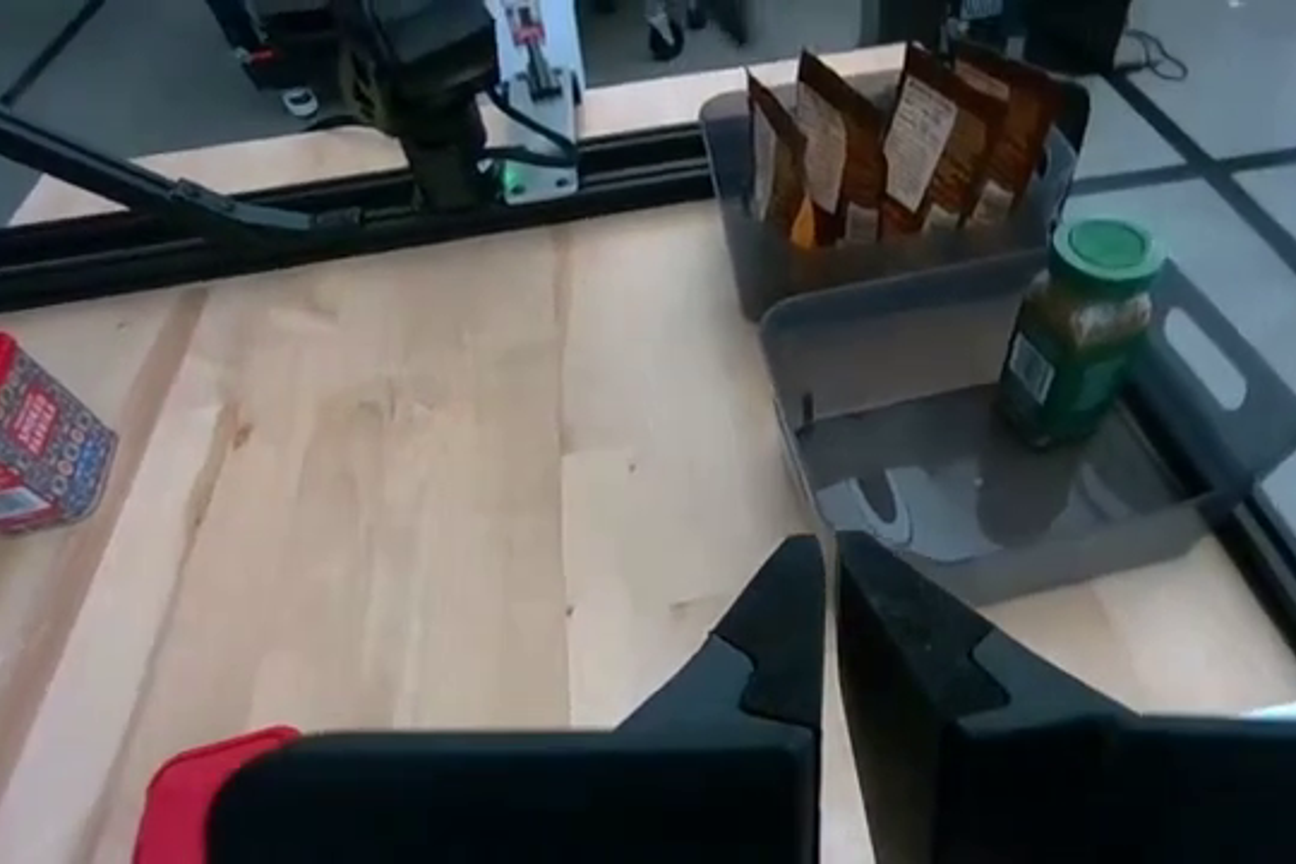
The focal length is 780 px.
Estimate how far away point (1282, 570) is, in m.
0.324
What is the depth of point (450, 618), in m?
0.357
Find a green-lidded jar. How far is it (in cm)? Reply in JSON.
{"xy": [1083, 320], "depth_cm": 33.1}
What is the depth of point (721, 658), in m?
0.070
